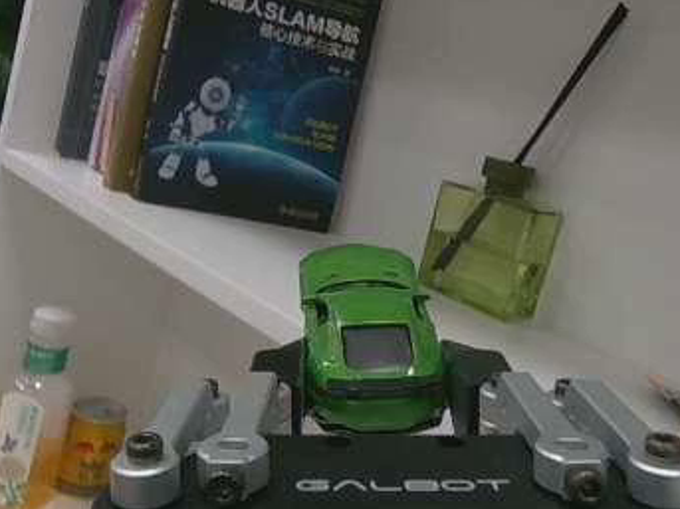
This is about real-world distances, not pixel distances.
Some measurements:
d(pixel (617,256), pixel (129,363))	62.3 cm.
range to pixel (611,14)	54.3 cm.
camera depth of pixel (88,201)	64.0 cm.
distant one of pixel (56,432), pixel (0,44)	Pixel (0,44).
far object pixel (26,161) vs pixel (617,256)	Pixel (26,161).
